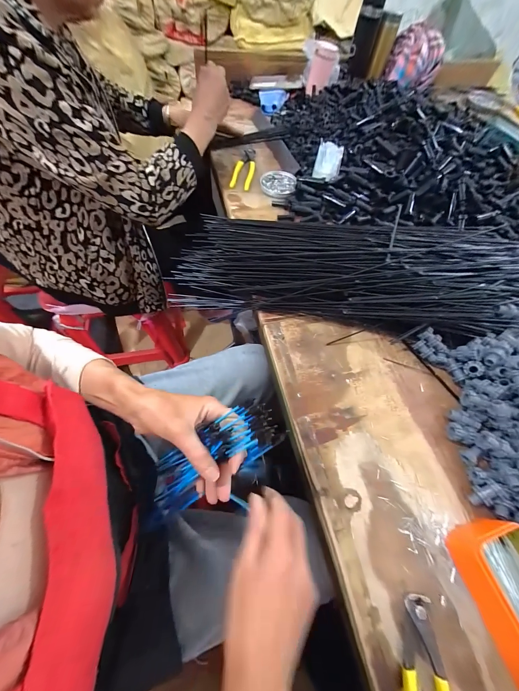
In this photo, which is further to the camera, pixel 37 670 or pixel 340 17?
pixel 340 17

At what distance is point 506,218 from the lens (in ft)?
1.878

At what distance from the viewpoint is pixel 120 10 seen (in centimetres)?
129.6

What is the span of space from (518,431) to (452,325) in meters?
0.168

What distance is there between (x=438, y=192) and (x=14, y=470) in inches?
32.92

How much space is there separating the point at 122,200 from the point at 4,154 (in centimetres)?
18.5

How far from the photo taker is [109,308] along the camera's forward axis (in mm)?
719

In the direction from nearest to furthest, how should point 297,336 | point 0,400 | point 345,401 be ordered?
point 0,400 → point 345,401 → point 297,336

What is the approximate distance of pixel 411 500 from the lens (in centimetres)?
33.1

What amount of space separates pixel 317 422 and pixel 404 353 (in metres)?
0.200

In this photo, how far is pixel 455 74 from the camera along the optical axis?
0.916 meters

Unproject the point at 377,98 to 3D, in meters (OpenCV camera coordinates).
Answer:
(0.304, -0.636, 0.659)

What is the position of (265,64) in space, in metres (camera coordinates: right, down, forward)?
(0.018, -0.873, 0.796)

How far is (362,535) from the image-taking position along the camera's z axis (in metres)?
0.310

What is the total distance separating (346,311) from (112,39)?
76.11 inches

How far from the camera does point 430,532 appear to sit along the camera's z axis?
316 millimetres

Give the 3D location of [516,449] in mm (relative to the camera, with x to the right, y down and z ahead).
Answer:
(336, 136, 336)

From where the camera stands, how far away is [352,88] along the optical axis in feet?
2.363

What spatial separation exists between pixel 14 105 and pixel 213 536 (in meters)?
0.703

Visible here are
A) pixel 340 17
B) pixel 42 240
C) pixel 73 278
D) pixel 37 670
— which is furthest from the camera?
pixel 340 17

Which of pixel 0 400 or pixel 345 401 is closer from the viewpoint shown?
pixel 0 400

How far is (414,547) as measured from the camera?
308 mm
